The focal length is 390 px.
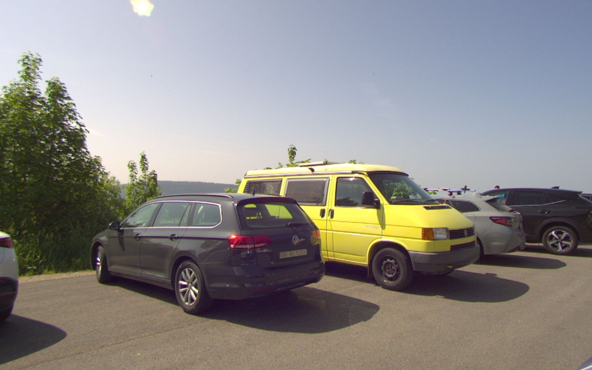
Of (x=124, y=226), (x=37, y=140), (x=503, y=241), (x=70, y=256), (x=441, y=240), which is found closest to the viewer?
(x=441, y=240)

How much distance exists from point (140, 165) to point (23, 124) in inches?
222

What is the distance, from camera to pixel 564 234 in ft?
32.3

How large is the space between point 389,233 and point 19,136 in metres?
8.83

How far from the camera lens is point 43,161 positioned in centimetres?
905

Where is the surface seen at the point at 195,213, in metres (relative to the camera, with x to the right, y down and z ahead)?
(-1.32, 0.36, 5.03)

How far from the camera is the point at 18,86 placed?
9.98 metres

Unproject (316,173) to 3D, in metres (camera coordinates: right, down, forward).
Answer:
(0.38, -0.21, 7.31)

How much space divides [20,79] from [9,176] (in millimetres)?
2691

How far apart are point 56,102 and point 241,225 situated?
8620 mm

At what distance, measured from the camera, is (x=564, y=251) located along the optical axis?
9779mm

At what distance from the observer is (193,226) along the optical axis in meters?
4.85

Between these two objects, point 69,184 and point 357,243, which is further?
point 69,184

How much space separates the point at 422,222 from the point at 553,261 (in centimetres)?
467

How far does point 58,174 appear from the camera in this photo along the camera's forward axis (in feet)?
33.4

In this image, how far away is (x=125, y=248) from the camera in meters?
5.90

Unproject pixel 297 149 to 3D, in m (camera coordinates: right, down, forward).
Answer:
(0.08, -1.64, 18.46)

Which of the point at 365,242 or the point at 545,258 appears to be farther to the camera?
the point at 545,258

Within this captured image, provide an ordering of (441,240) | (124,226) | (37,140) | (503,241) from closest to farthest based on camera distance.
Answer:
(441,240) < (124,226) < (503,241) < (37,140)

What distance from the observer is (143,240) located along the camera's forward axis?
5.52 m

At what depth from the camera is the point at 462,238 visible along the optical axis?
19.6 feet

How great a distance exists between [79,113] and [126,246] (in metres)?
6.75
